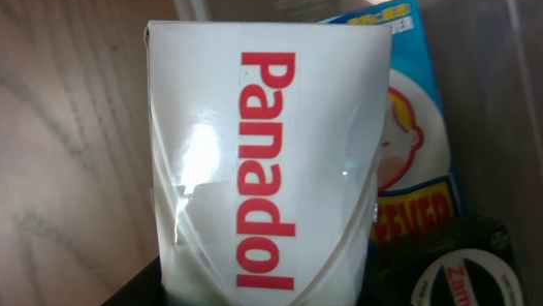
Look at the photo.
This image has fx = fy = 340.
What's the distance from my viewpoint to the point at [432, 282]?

Approximately 0.146 m

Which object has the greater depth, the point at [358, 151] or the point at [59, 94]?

The point at [59, 94]

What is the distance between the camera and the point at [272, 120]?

Approximately 0.071 m

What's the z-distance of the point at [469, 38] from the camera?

Approximately 0.205 m

